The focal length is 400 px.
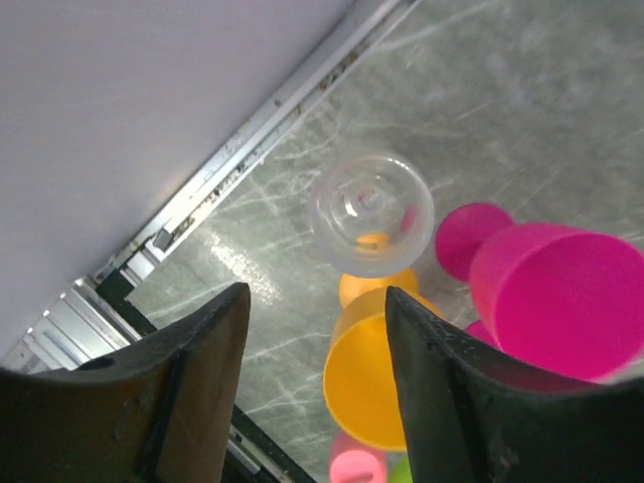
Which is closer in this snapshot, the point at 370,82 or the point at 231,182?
the point at 370,82

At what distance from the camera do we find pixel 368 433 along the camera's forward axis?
0.224m

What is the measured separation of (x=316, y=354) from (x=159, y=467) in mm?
329

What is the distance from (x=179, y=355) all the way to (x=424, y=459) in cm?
5.7

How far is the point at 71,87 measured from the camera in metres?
0.157

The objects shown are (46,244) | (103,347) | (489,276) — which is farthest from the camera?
(103,347)

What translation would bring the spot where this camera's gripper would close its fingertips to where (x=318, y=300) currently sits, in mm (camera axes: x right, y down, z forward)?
(-4, 35, 232)

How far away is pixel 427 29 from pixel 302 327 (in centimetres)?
28.9

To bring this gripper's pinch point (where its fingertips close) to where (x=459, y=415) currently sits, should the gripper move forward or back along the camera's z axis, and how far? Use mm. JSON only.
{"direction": "back", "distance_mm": 84}

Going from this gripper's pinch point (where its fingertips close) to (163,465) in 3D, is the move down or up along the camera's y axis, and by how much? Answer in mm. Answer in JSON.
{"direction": "down", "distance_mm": 23}

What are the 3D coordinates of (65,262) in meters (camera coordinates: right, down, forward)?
(-0.211, 0.015, 0.323)

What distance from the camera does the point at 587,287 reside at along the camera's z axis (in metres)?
0.237

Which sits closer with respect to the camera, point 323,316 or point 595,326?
point 595,326

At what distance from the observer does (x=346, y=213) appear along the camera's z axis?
361mm

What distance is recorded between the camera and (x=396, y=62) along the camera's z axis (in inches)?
13.11

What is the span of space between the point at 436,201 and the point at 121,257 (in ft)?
1.060

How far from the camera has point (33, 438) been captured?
0.146ft

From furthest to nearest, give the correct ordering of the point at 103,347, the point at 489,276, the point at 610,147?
the point at 103,347, the point at 610,147, the point at 489,276

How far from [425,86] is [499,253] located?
7.12 inches

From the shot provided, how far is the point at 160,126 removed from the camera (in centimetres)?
24.8

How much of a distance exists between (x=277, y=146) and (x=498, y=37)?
0.207m

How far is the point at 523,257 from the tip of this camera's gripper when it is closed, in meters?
0.109

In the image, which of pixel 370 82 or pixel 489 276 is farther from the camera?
pixel 370 82

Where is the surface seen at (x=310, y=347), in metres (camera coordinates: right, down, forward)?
(-0.011, 0.103, 0.392)

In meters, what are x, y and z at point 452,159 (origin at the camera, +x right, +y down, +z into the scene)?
(0.115, -0.074, 0.345)

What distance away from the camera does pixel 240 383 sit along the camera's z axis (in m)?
0.407

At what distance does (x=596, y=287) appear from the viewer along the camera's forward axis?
23.0 cm
